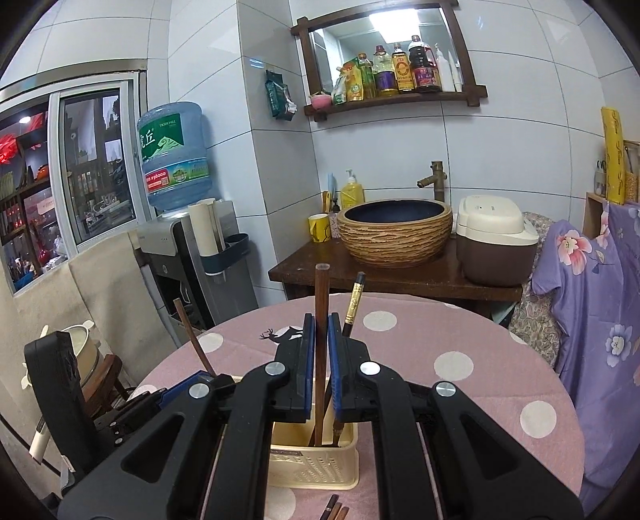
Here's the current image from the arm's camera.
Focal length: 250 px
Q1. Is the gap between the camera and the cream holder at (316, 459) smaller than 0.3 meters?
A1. yes

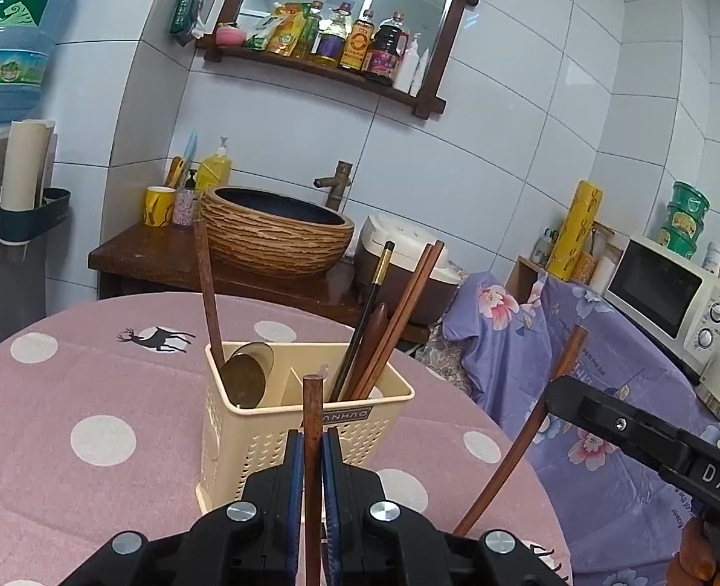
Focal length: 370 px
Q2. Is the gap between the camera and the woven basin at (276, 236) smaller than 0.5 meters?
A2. no

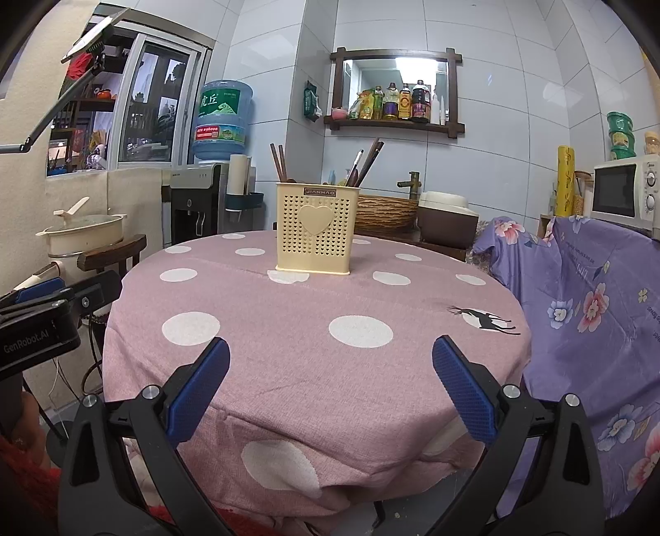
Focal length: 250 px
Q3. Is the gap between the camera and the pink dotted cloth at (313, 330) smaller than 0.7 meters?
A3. yes

